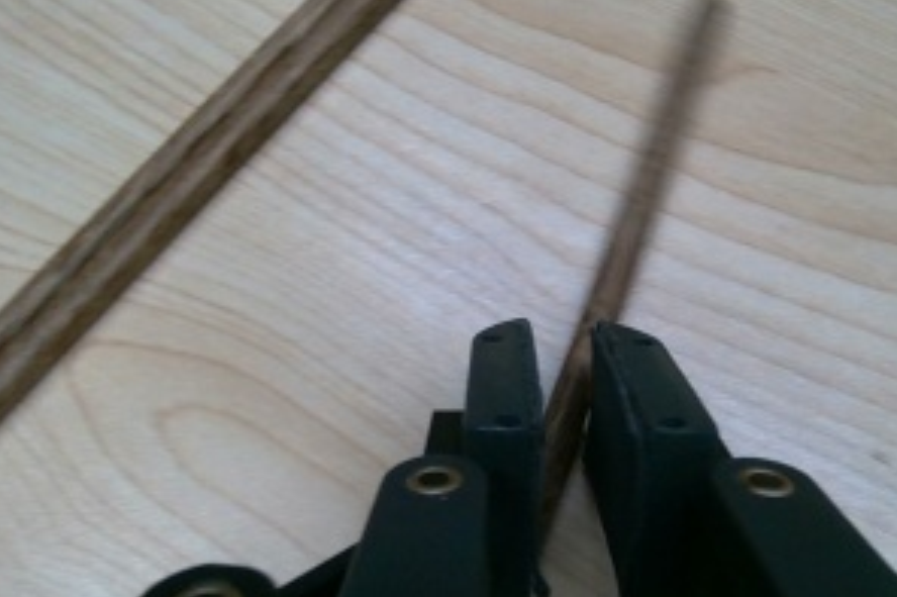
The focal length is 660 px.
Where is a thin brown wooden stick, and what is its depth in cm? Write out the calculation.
Location: (16, 350)
Edge pixels: (82, 227), (135, 278)
Size in pixels = sqrt((135 - 82)**2 + (278 - 227)**2) = 74 px
True size ~ 1.4 cm
Depth = focal length * true size / size in pixels = 660 * 1.4 / 74 = 12.5 cm
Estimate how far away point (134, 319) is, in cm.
12.0
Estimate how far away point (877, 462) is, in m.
0.11
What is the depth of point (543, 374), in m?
0.11
